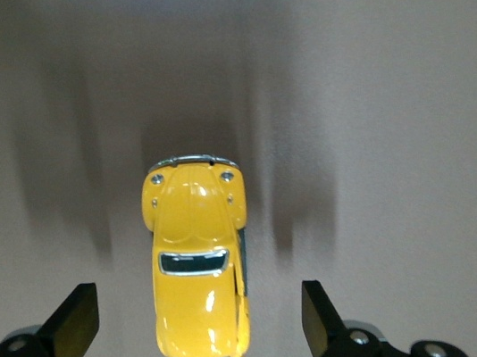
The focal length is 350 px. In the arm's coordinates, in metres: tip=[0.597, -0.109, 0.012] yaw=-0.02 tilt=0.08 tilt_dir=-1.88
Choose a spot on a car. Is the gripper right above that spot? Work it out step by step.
Car: pixel (197, 257)
Where the gripper would land: (200, 285)
Offset right in the image ≈ 0.000 m
Offset up in the image ≈ 0.026 m
Image right, in the arm's axes = (cos(yaw), sin(yaw)) = (cos(-0.02), sin(-0.02)) = (1.000, -0.020)
Image up, in the arm's axes = (-sin(yaw), cos(yaw)) = (0.020, 1.000)
Move = offset right × image right + offset up × image up = 0.000 × (1.000, -0.020) + 0.026 × (0.020, 1.000) = (0.001, 0.026) m
New position = tip + move = (0.597, -0.109) + (0.001, 0.026) = (0.598, -0.083) m
Distance to move = √(0.001² + 0.026²) = 0.026 m
Lined up (within 0.02 m)? 0.026 ≥ 0.02, so no
